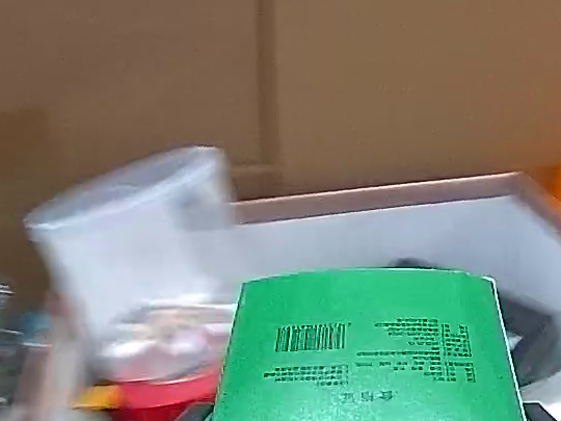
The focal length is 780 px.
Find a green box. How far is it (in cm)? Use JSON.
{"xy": [368, 405], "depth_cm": 12.5}
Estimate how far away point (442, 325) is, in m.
0.14
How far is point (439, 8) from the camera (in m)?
0.45
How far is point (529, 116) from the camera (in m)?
0.49
